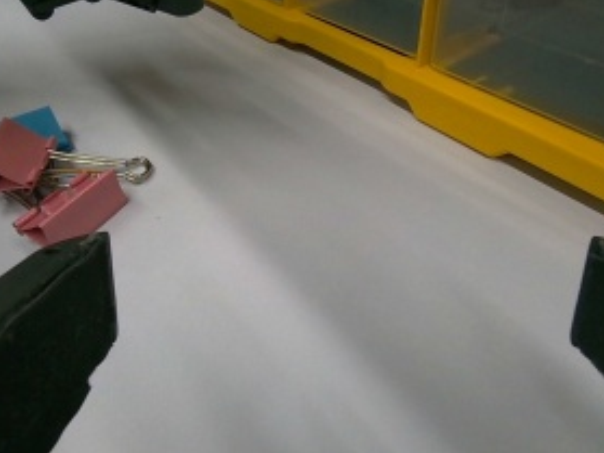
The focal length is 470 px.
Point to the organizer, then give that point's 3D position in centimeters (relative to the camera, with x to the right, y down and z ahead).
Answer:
[488, 115], at (8.8, -5.2, 22.1)

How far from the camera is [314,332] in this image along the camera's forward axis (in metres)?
0.169

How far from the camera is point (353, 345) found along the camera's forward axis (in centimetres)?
16.4

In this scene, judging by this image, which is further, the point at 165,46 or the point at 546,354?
the point at 165,46

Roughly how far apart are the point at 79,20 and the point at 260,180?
0.966 feet

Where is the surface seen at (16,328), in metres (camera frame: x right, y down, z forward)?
(-0.037, 0.013, 0.060)

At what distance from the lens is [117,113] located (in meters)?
0.284

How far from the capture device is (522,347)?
0.523 feet

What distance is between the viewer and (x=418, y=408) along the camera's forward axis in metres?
0.147

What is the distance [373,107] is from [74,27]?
28.5 cm

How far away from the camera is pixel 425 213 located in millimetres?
208

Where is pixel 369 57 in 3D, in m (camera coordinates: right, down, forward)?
(0.039, -0.098, 0.270)

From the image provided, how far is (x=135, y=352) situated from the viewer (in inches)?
6.58

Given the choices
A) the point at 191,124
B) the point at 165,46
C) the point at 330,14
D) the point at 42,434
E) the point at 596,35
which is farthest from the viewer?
the point at 165,46

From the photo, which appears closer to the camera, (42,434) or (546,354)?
(42,434)

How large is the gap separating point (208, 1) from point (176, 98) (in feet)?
0.554

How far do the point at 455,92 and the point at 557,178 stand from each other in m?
0.063

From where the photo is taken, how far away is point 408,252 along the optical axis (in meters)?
0.192
